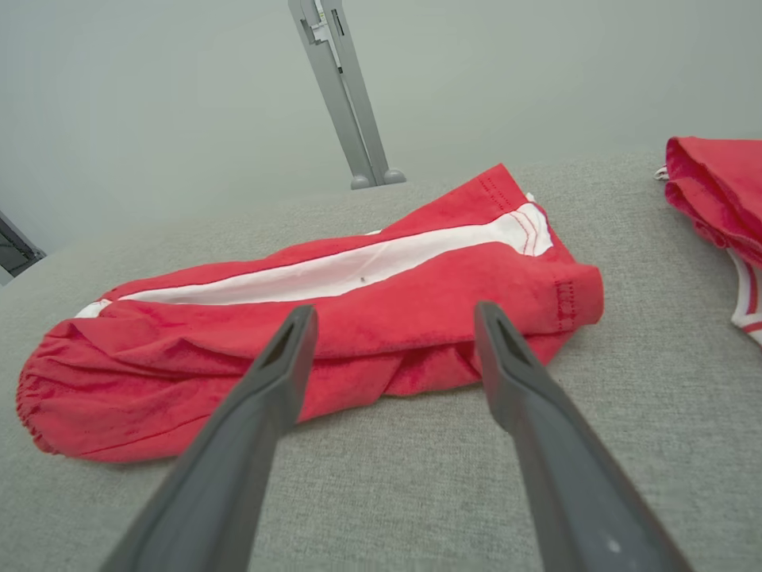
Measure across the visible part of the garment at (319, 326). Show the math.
Physical span: about 30.9 cm
Opposite edges: (22, 421), (566, 249)
Span in pixels = sqrt((566 - 22)^2 + (421 - 249)^2) = 571 px
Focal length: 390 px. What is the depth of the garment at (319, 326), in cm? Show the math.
Distance = focal length * physical span / span in pixels = 390 * 30.9 / 571 = 21.1 cm
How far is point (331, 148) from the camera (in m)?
0.732
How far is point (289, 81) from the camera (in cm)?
66.4
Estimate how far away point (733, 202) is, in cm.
19.1
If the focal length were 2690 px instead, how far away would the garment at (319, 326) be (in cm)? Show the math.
Distance = focal length * physical span / span in pixels = 2690 * 30.9 / 571 = 145.6 cm
